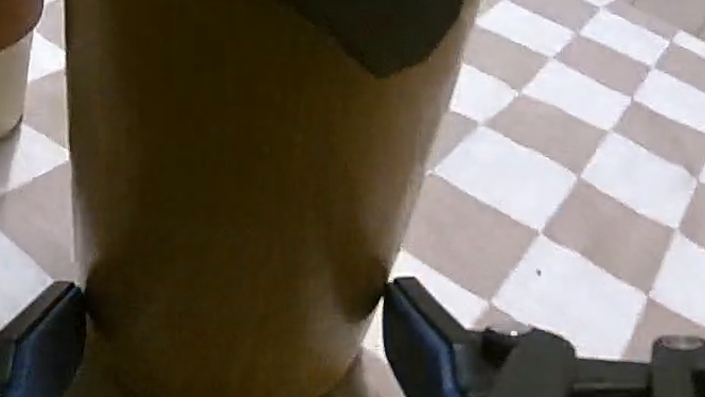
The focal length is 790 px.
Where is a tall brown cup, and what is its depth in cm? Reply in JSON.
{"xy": [249, 174], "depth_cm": 11.2}
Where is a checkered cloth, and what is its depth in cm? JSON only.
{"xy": [620, 188], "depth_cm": 25.9}
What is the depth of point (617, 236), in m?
0.238
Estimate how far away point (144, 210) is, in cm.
12.3
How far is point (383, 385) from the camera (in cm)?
18.1
